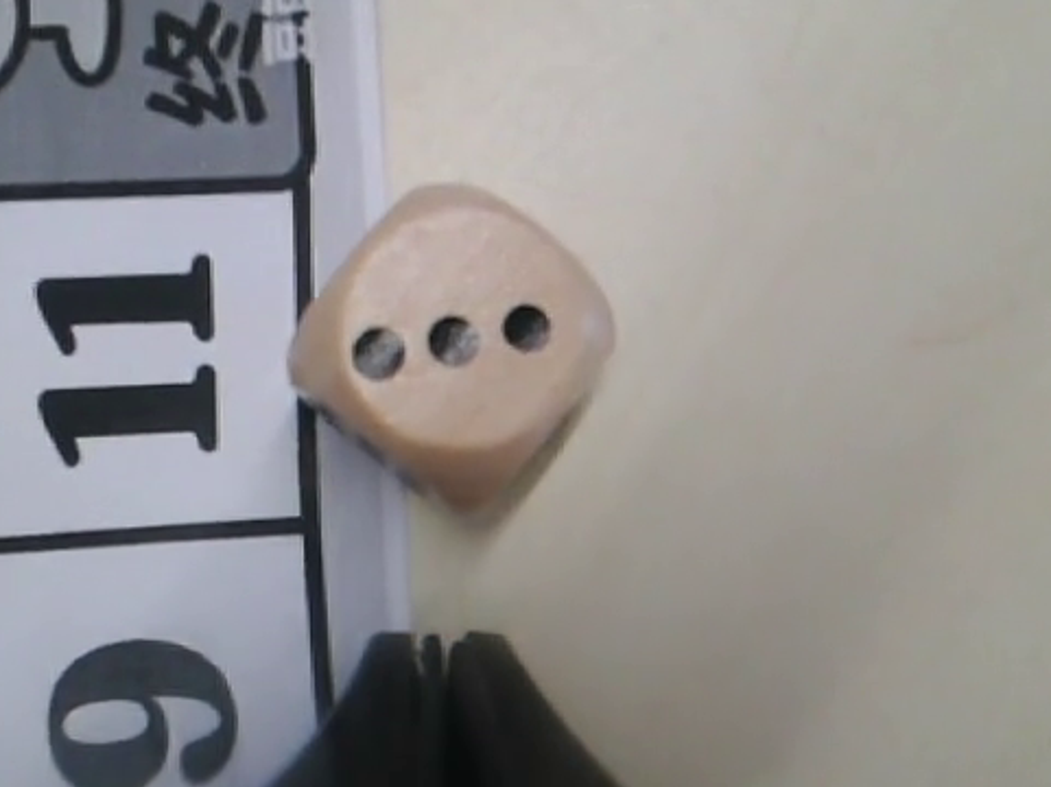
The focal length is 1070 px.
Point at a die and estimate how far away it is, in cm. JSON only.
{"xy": [455, 339], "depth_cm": 11.2}
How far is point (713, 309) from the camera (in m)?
0.141
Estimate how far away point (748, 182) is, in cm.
14.2
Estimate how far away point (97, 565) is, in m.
0.135
